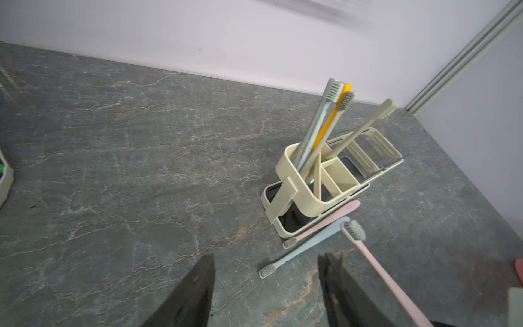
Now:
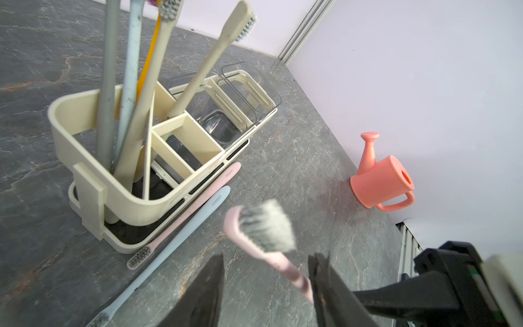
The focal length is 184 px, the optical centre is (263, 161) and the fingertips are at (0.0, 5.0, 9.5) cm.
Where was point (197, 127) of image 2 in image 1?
[342, 166]
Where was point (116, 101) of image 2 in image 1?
[303, 148]
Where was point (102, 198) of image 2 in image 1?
[294, 196]
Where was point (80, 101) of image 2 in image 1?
[293, 147]
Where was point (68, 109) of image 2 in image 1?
[288, 151]
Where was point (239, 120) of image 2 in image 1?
[367, 165]
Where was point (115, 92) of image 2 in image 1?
[305, 143]
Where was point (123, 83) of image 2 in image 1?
[309, 139]
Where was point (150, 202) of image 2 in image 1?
[321, 202]
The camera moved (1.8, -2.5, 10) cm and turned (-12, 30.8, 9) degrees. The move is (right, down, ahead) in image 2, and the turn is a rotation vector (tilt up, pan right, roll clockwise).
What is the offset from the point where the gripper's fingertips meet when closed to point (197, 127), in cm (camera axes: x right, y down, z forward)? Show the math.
In image 1: (342, 166)
Lens distortion: small
Without the rotation = (342, 166) rotated by (12, -30.8, -9) degrees = (236, 123)
Disparity in x = 236 - 197 = 39 px
Pixels from centre = 236 - 263 = -27 px
Depth = (focal length · move right - pixels from centre · move ahead) / disparity = (184 · 1.8 - (-27) · 10) / 39 = (331.2 - (-270)) / 39 = 601.2 / 39 = 15.4 cm
Right of the camera = (x - centre x) · depth / focal length = (197 - 263) · 15.4 / 184 = -5.5 cm
Down from the camera = (y - centre y) · depth / focal length = (127 - 161) · 15.4 / 184 = -2.8 cm
From the fingertips = (right, down, depth) - fingertips = (-5.5, -2.8, 15.4) - (0.0, 5.0, 9.5) = (-5.5, -7.8, 5.9) cm
Would the fingertips close on that exact spot? no
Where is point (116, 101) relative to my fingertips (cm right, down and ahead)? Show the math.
In image 1: (303, 148)
Lens distortion: small
Without the rotation = (303, 148) rotated by (12, -30.8, -9) degrees = (195, 108)
Disparity in x = 195 - 116 = 79 px
Pixels from centre = 195 - 263 = -68 px
Depth = (focal length · move right - pixels from centre · move ahead) / disparity = (184 · 1.8 - (-68) · 10) / 79 = (331.2 - (-680)) / 79 = 1011.2 / 79 = 12.8 cm
Right of the camera ≈ -10.3 cm
Down from the camera ≈ -3.9 cm
From the fingertips = (right, down, depth) - fingertips = (-10.3, -3.9, 12.8) - (0.0, 5.0, 9.5) = (-10.3, -8.9, 3.3) cm
Would the fingertips close on that exact spot? no
